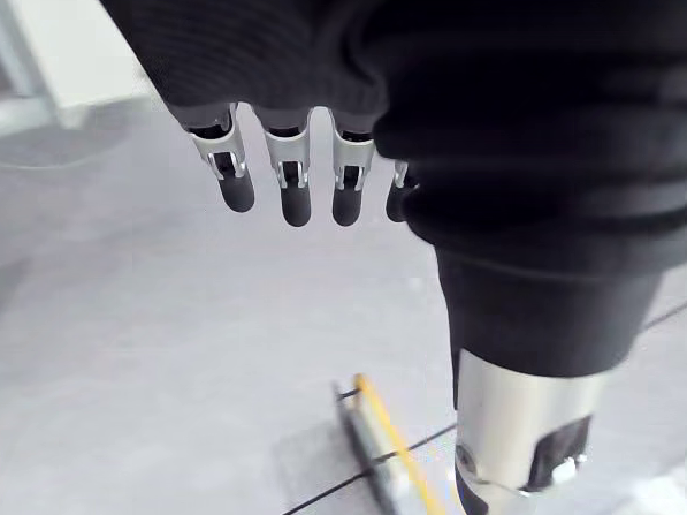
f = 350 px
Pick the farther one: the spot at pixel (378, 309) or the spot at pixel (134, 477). spot at pixel (378, 309)
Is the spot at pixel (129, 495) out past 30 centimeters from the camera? Yes.
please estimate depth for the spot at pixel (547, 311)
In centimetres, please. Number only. 6.7
